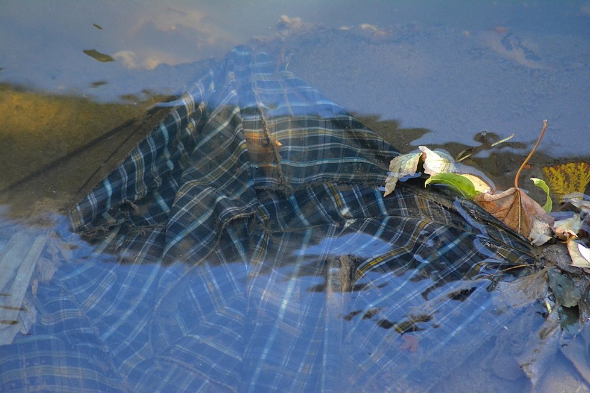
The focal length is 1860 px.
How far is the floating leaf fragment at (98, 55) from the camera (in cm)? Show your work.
Edge pixels: (83, 50), (112, 61)
Real span: about 3.2 cm
Span in the image = sqrt((112 - 83)^2 + (61 - 50)^2) = 31 px
Depth = focal length * real span / span in the image = 1860 * 3.2 / 31 = 192.0 cm
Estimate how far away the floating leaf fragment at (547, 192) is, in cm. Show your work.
Edge pixels: (536, 177), (550, 212)
Real span: about 3.6 cm
Span in the image = sqrt((550 - 536)^2 + (212 - 177)^2) = 38 px
Depth = focal length * real span / span in the image = 1860 * 3.6 / 38 = 176.2 cm
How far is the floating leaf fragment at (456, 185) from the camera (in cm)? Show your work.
Edge pixels: (429, 177), (479, 192)
Real span: about 5.1 cm
Span in the image = sqrt((479 - 429)^2 + (192 - 177)^2) = 52 px
Depth = focal length * real span / span in the image = 1860 * 5.1 / 52 = 182.4 cm
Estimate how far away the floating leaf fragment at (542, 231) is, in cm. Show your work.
Edge pixels: (543, 222), (535, 246)
Real span: about 2.4 cm
Span in the image = sqrt((543 - 535)^2 + (246 - 222)^2) = 25 px
Depth = focal length * real span / span in the image = 1860 * 2.4 / 25 = 178.6 cm
